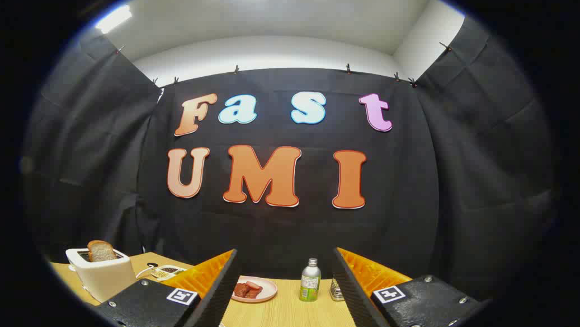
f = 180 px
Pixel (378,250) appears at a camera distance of 70.6 centimeters.
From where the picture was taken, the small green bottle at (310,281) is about 43.8 centimeters away.
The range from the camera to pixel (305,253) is 73.0 centimeters.
